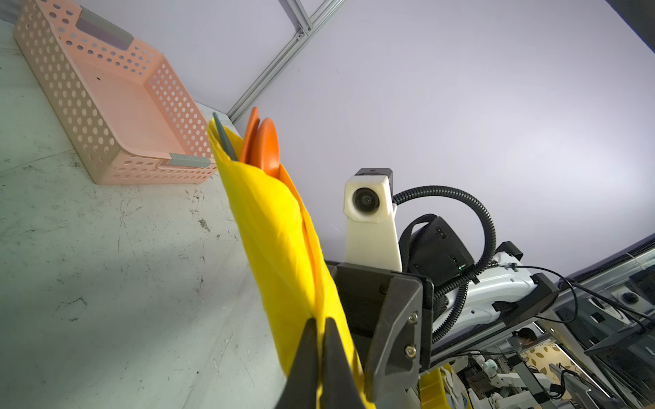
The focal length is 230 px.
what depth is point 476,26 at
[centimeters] about 62.4 centimeters
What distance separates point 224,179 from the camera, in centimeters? about 9.0 centimeters
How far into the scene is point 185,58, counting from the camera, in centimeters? about 59.3 centimeters
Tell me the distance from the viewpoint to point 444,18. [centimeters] about 64.4 centimeters
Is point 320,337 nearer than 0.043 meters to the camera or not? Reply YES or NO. NO
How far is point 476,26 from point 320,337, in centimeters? about 84.4 centimeters
